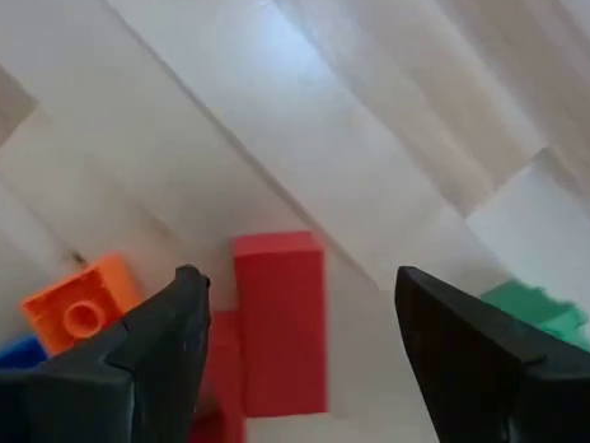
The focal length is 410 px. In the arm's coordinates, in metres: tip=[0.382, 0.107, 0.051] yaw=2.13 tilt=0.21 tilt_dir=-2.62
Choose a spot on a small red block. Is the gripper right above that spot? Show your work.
Small red block: pixel (277, 257)
Where the gripper would land: (294, 262)
Error right in the picture ≈ -0.006 m
Error up in the picture ≈ 0.002 m
Picture right, in the arm's axes = (cos(yaw), sin(yaw)) = (cos(2.13), sin(2.13)) = (-0.531, 0.848)
Picture up, in the arm's axes = (-sin(yaw), cos(yaw)) = (-0.848, -0.531)
Move = error right × picture right + error up × picture up = -0.006 × (-0.531, 0.848) + 0.002 × (-0.848, -0.531) = (0.001, -0.006) m
New position = tip + move = (0.382, 0.107) + (0.001, -0.006) = (0.383, 0.101) m
Distance to move = √(0.001² + (-0.006)²) = 0.006 m
Lined up (within 0.02 m)? 0.006 < 0.02, so yes
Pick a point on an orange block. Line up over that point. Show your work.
Orange block: pixel (76, 307)
Where the gripper would land: (294, 262)
Error right in the picture ≈ -0.074 m
Error up in the picture ≈ -0.016 m
Picture right, in the arm's axes = (cos(yaw), sin(yaw)) = (cos(2.13), sin(2.13)) = (-0.531, 0.848)
Picture up, in the arm's axes = (-sin(yaw), cos(yaw)) = (-0.848, -0.531)
Move = error right × picture right + error up × picture up = -0.074 × (-0.531, 0.848) + (-0.016) × (-0.848, -0.531) = (0.053, -0.054) m
New position = tip + move = (0.382, 0.107) + (0.053, -0.054) = (0.435, 0.053) m
Distance to move = √(0.053² + (-0.054)²) = 0.076 m
Already lined up (within 0.02 m)? 0.076 ≥ 0.02, so no
